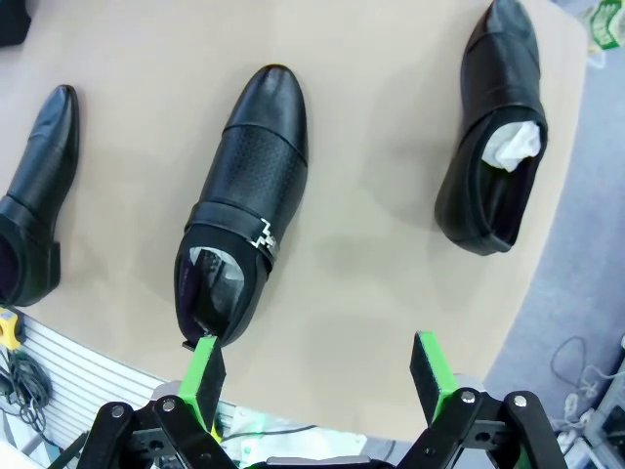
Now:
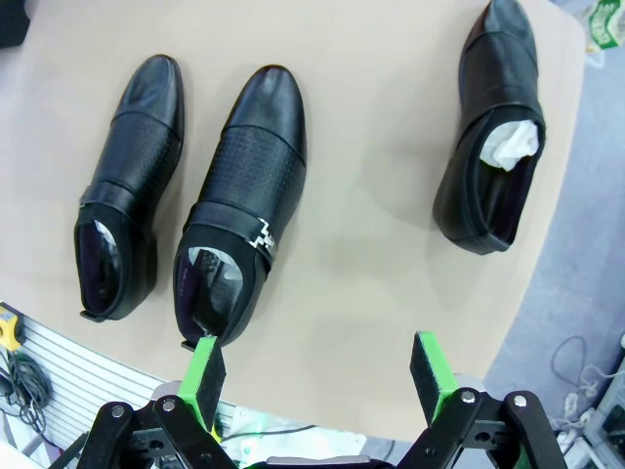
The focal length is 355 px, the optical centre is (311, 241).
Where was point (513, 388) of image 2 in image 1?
[513, 388]
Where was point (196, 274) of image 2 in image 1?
[197, 273]
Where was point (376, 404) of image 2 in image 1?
[377, 404]
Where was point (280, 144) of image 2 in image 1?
[282, 143]
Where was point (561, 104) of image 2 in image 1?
[562, 104]
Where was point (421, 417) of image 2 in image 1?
[421, 417]
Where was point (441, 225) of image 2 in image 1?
[443, 226]
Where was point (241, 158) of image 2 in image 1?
[243, 158]
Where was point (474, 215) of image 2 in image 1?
[476, 216]
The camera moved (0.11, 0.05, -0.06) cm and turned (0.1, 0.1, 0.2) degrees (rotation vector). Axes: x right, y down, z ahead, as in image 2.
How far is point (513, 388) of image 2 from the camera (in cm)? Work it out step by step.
Same point in image 1: (513, 388)
Lens distortion: too large to triangulate
Depth by eye ≈ 136.3 cm
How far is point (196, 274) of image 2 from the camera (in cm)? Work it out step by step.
Same point in image 1: (197, 273)
Lens distortion: small
Without the rotation = (197, 273) rotated by (-0.1, -0.1, -0.2) degrees = (196, 274)
Parallax in x = 196 - 196 = 0 px, too small to triangulate
Depth by eye ≈ 31.1 cm
